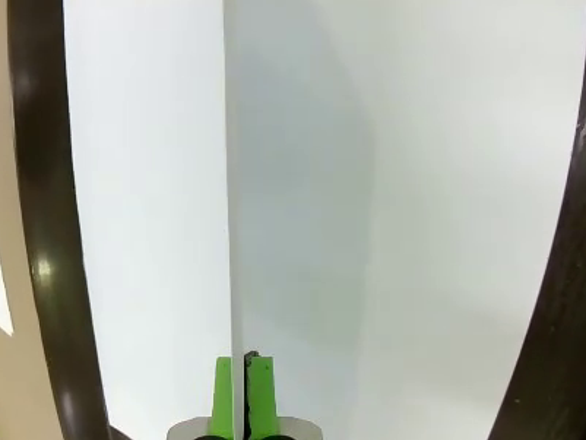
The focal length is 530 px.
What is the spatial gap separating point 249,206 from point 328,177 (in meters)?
0.04

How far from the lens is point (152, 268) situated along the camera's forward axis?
0.24 meters

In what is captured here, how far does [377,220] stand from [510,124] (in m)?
0.05

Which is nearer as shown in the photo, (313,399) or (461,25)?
(461,25)

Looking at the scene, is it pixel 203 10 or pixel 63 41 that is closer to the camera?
pixel 203 10

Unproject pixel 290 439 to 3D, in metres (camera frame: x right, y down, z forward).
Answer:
(0.000, 0.046, 0.104)

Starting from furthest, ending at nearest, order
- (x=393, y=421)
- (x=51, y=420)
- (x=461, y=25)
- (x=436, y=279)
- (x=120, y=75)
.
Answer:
(x=51, y=420) > (x=120, y=75) > (x=393, y=421) > (x=436, y=279) > (x=461, y=25)

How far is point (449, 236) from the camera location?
6.13 inches

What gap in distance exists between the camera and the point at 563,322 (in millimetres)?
141

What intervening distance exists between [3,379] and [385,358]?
39.4 centimetres

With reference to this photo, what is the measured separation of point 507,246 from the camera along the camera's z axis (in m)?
0.15

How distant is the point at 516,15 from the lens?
5.03 inches

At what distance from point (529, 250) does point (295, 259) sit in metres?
0.08

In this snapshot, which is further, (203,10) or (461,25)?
(203,10)

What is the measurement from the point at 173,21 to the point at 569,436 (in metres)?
0.21

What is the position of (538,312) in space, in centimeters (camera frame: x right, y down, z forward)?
(7.4, 2.7, 14.5)

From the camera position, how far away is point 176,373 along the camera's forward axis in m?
0.25

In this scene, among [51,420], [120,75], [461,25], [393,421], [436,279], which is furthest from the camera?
[51,420]

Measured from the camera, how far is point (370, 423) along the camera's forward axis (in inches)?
7.43

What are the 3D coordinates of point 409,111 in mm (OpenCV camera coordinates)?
(35, -32, 153)

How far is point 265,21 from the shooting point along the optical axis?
171mm

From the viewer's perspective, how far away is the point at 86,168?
24.6 cm

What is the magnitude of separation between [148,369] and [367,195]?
16.1 cm
